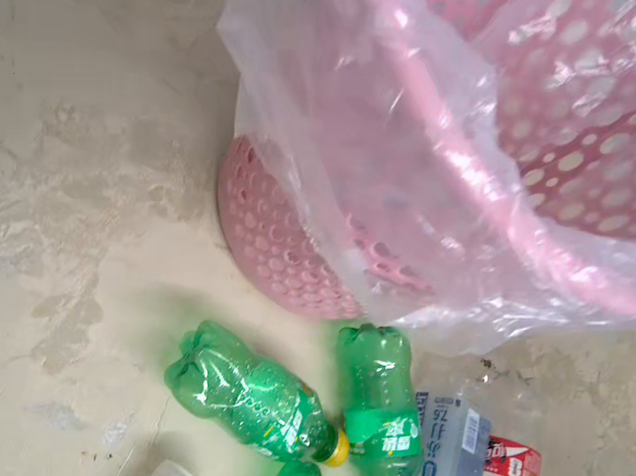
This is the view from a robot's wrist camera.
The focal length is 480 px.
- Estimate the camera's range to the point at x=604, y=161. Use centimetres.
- Around 36.0 centimetres
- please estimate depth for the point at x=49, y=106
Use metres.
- Around 0.360 metres
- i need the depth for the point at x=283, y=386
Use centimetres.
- Around 33.6 centimetres
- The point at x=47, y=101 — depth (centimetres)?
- Around 36.0 centimetres
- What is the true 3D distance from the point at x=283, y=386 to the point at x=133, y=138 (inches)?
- Around 8.9 inches
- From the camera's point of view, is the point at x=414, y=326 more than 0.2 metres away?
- Yes
